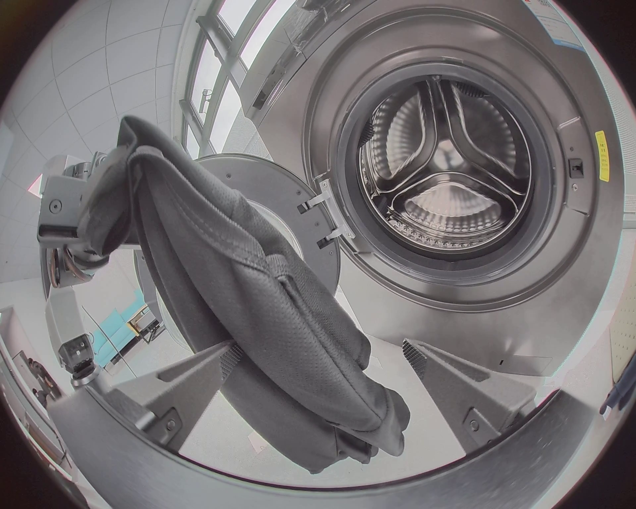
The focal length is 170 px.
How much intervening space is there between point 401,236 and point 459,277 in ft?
0.490

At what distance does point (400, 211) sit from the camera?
1.769 feet

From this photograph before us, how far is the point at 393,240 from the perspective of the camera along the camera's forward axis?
34.2 cm

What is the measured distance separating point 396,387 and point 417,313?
240 millimetres

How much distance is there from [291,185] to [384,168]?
1.208 ft

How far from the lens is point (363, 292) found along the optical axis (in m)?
0.435

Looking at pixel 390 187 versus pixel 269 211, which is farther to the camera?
pixel 390 187

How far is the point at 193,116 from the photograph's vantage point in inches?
72.08

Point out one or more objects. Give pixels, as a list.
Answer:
- garment (266, 298)

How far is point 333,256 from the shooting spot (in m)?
0.341

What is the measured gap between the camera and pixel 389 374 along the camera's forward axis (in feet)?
1.377

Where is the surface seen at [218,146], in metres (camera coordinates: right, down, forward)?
(-1.386, -1.479, 1.935)

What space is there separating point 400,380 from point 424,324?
20.1 cm

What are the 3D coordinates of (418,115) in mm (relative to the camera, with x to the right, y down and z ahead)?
(261, -362, 334)

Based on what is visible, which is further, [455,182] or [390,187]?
[390,187]

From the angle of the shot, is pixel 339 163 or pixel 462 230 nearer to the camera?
pixel 339 163

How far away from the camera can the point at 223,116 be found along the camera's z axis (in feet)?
4.887

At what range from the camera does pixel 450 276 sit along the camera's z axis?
241 millimetres
